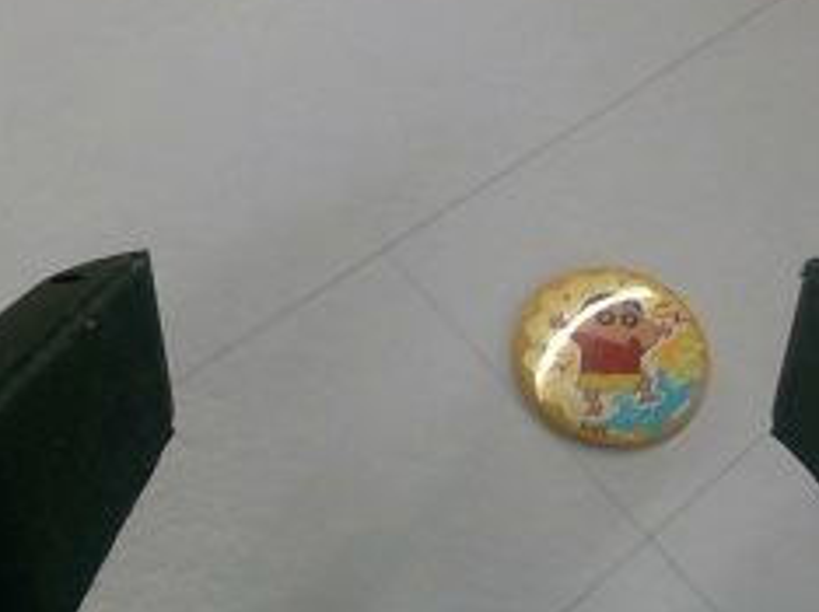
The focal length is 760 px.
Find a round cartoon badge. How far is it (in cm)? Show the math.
Pixel: (610, 344)
Opposite edges: (516, 358), (708, 358)
Apparent span = 708 - 516 = 192 px
Actual span ≈ 4.3 cm
Distance = focal length × actual span / apparent span = 760 × 4.3 / 192 = 17.0 cm
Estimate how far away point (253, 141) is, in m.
0.207
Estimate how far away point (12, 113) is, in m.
0.212
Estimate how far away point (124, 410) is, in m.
0.086
